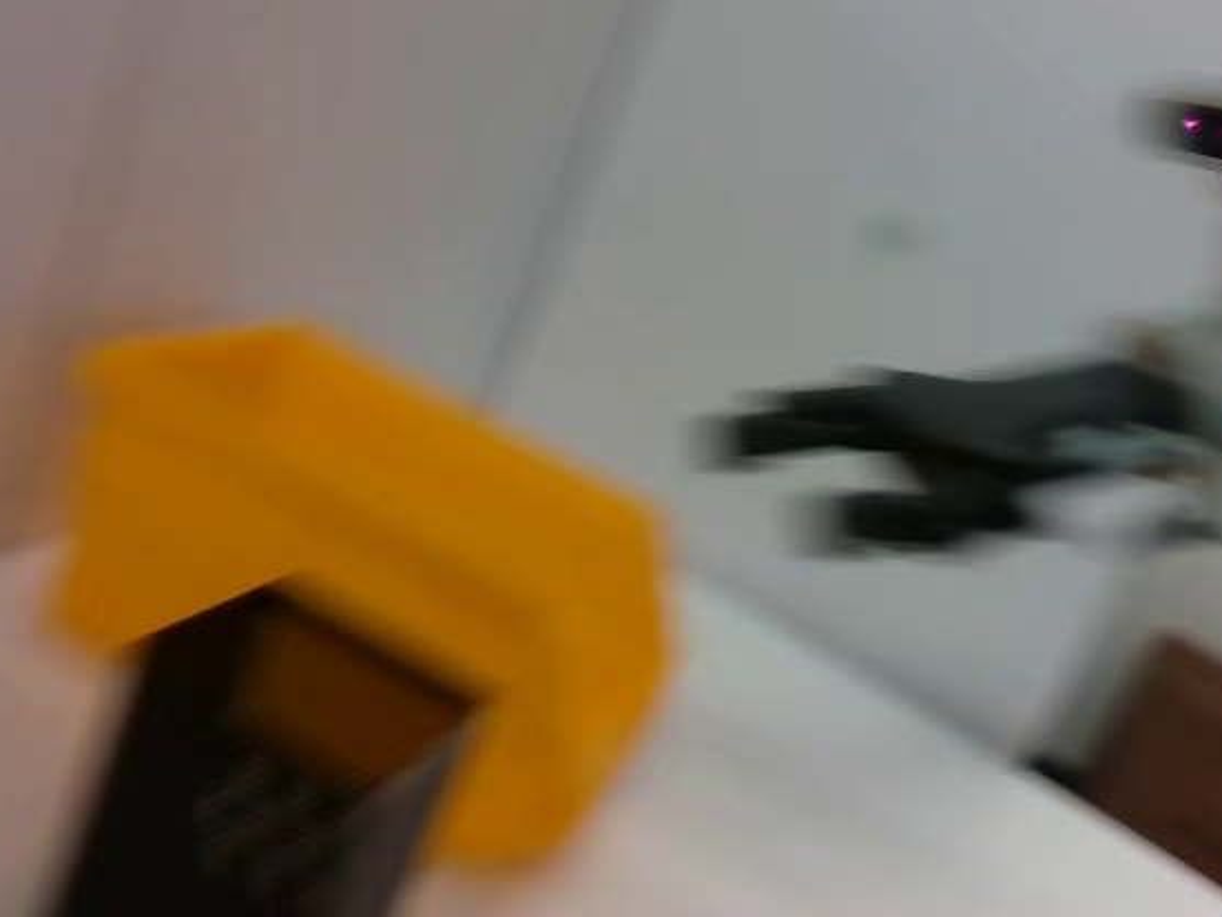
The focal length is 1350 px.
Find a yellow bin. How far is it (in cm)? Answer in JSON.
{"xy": [253, 457], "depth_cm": 45.4}
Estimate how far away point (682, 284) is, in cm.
85.5
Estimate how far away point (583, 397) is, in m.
0.883
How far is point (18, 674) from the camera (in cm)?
48.5
